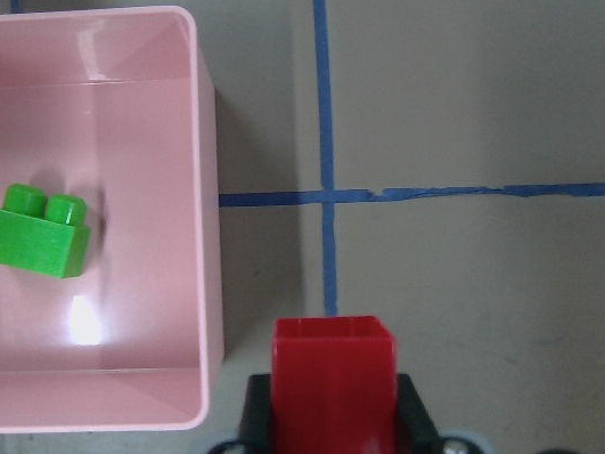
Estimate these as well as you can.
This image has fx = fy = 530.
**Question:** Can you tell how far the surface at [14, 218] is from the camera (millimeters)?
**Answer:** I'd estimate 368 millimeters.

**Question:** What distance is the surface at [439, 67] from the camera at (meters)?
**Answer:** The camera is 0.395 meters from the surface at [439, 67].

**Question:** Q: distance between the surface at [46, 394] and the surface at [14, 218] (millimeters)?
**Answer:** Somewhere around 123 millimeters.

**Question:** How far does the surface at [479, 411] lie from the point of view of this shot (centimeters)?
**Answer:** About 38.8 centimeters from the camera.

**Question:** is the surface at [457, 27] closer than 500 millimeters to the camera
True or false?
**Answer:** True.

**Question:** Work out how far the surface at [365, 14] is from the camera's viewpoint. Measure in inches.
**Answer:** Estimated at 15.6 inches.

